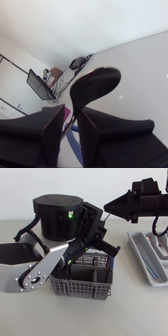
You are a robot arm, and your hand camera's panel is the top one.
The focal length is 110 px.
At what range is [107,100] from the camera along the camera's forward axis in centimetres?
52.3

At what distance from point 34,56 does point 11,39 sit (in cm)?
76.5

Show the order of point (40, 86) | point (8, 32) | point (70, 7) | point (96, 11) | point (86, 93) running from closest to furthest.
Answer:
point (86, 93) → point (96, 11) → point (70, 7) → point (40, 86) → point (8, 32)

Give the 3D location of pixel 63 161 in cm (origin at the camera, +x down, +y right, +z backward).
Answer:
(44.1, -9.9, -47.3)

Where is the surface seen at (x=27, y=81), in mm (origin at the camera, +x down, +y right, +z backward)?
(-36, -770, -1316)

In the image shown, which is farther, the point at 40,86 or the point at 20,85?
the point at 20,85

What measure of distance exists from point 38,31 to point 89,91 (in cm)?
132.1

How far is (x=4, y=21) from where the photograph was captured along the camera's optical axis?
1.185m

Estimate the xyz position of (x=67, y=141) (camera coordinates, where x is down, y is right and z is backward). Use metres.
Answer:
(0.352, -0.094, -0.573)

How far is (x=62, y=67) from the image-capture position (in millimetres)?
2056

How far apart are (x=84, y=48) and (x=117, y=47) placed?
0.405m

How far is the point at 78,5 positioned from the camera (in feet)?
1.743

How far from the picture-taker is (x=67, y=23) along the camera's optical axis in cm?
76.2

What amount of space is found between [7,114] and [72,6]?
9.786 ft

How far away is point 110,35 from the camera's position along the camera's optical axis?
0.672 metres

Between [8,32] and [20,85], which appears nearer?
[8,32]

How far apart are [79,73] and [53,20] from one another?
56.4 cm

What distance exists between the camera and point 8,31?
1.531 m

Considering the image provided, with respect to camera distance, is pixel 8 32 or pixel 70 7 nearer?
pixel 70 7

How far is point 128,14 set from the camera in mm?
443

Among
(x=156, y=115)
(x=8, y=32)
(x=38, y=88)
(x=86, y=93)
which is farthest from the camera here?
(x=8, y=32)

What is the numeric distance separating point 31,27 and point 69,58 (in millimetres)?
679

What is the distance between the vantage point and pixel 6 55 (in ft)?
7.245
